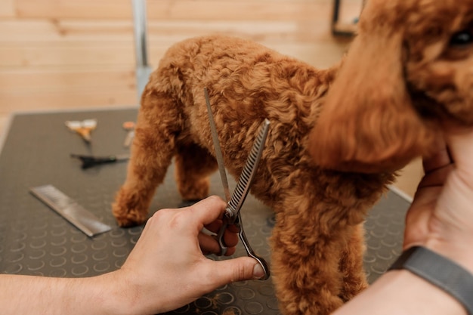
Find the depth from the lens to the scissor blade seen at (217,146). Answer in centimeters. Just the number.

50.0

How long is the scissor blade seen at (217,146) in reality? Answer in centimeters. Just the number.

9.0

